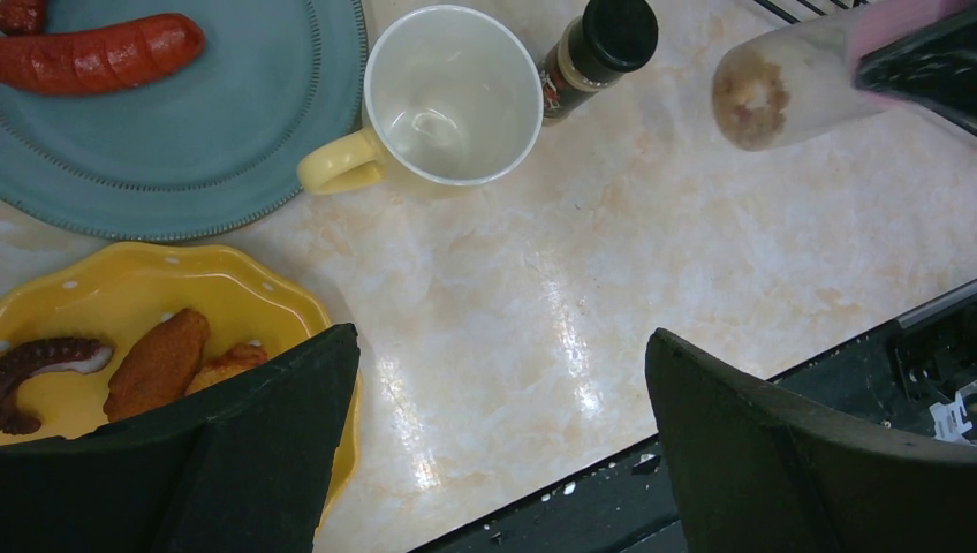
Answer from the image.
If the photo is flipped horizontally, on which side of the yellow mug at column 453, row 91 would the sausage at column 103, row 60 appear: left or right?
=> right
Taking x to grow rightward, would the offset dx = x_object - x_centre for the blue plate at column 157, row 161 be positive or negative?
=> negative
